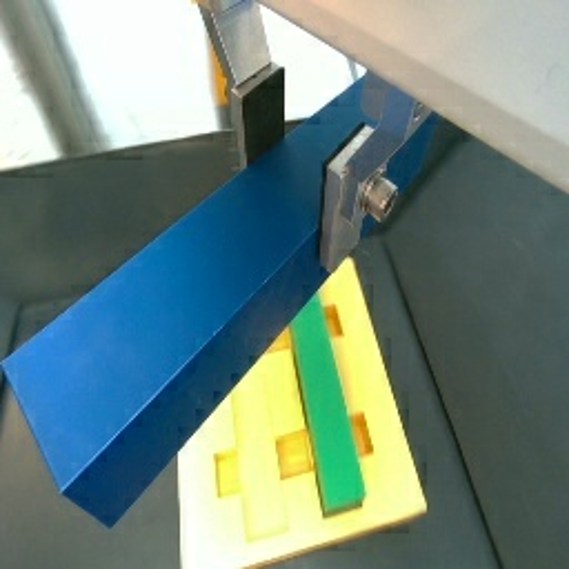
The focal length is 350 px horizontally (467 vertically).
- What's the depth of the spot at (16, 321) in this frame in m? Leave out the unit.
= 0.47
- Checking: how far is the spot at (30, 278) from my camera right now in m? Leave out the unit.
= 0.45
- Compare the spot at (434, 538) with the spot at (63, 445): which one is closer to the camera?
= spot at (63, 445)
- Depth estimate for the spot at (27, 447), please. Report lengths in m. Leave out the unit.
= 0.40
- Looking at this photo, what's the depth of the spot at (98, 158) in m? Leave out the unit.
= 0.39
